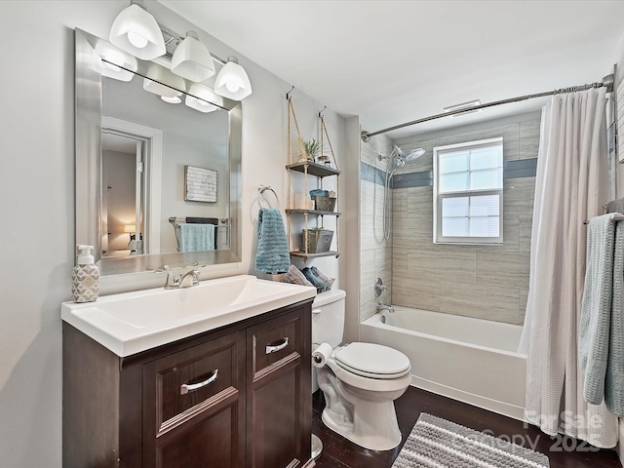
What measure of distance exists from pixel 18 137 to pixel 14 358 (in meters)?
0.72

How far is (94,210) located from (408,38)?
1732 mm

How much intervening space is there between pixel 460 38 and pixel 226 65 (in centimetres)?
126

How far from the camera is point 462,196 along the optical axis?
285cm

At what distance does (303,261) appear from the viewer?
2.05 meters

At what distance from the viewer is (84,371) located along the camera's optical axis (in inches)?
35.5

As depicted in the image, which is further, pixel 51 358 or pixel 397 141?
pixel 397 141

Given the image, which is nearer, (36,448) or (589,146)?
(36,448)

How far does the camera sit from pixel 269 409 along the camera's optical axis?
115 centimetres

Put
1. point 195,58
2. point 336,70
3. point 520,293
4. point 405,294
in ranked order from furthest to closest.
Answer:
point 405,294, point 520,293, point 336,70, point 195,58

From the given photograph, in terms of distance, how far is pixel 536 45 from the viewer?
5.30 ft

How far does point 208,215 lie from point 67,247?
62 centimetres

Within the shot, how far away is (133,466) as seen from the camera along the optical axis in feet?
2.48

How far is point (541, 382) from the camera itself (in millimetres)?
1773

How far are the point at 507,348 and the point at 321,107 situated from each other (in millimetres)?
2563

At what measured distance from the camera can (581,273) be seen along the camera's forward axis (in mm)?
1692

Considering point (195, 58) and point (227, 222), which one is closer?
point (195, 58)

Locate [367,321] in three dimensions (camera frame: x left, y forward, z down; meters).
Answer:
(-0.49, 2.61, 0.78)

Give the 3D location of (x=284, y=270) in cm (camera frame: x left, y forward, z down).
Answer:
(17, 173, 22)

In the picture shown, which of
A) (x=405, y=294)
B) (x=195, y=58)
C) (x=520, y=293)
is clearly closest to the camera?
(x=195, y=58)

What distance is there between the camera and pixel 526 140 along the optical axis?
8.30 ft

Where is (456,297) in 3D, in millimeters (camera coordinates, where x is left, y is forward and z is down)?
(-1420, 2848, 626)

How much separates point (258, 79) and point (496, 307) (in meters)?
2.74
